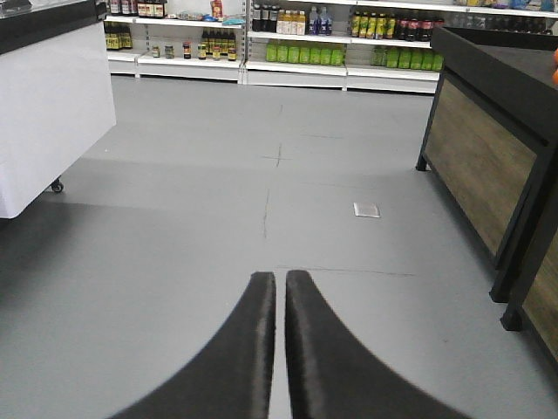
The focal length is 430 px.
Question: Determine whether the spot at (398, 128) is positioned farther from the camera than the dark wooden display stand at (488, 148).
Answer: yes

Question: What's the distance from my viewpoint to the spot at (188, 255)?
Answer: Looks like 166.8 centimetres.

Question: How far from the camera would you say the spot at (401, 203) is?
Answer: The depth is 211.2 centimetres.

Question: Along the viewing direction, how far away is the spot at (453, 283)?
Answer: Around 160.1 centimetres.

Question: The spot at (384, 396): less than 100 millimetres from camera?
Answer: yes

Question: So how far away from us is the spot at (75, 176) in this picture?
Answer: I'd say 217.3 centimetres.

